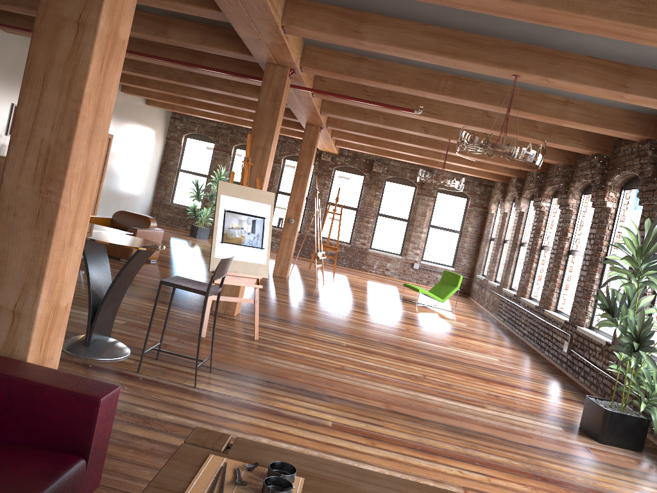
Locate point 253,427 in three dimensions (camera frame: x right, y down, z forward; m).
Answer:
(-0.49, 1.37, 3.75)

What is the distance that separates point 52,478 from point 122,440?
4.04 feet

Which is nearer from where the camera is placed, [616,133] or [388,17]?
[388,17]

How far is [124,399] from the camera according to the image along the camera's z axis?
374 cm

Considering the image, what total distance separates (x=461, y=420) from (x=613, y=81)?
3.31 meters

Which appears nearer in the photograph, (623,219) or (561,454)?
(561,454)

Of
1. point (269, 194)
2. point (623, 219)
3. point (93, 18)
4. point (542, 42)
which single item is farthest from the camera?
point (623, 219)

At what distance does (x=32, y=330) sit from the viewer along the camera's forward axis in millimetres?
2482

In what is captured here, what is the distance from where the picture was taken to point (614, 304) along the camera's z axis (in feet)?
17.1

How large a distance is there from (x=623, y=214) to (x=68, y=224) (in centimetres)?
730

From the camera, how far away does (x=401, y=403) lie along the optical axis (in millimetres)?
4971

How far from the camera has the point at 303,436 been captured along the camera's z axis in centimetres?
379

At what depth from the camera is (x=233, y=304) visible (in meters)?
6.88

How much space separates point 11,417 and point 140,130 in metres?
13.1

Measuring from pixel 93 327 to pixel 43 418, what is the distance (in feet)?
7.50

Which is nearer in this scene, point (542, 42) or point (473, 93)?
point (542, 42)

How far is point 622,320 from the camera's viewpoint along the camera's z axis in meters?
5.20

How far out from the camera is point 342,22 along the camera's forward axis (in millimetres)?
5320

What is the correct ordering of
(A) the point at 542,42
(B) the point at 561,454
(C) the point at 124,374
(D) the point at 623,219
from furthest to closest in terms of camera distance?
(D) the point at 623,219
(A) the point at 542,42
(B) the point at 561,454
(C) the point at 124,374

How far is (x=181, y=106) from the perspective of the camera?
14.4 metres

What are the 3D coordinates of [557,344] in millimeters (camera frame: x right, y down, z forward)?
(3433, 1863, 8531)

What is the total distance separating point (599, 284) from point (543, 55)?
4.04 metres

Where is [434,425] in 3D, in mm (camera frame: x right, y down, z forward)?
(858, 1656, 4593)
